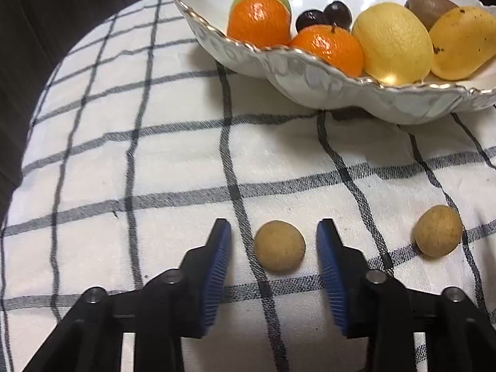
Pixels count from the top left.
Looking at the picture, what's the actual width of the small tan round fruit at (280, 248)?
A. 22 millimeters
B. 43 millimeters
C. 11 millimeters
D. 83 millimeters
A
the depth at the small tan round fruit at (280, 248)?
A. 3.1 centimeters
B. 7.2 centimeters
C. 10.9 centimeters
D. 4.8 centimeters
C
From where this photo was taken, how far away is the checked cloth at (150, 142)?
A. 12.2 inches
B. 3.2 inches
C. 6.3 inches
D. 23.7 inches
C
